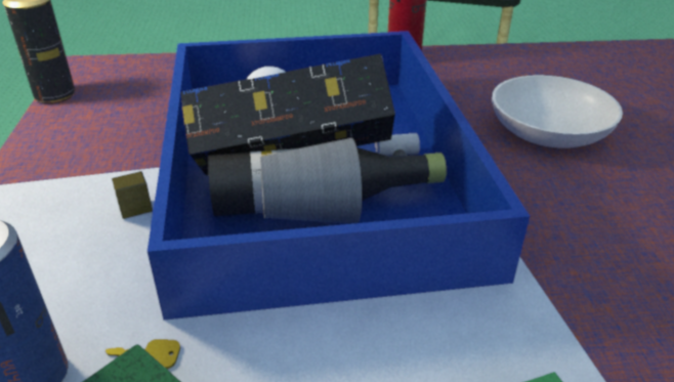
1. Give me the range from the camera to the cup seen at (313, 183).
about 0.502 meters
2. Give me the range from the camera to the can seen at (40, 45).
about 0.747 meters
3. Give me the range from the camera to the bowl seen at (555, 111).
about 0.775 meters
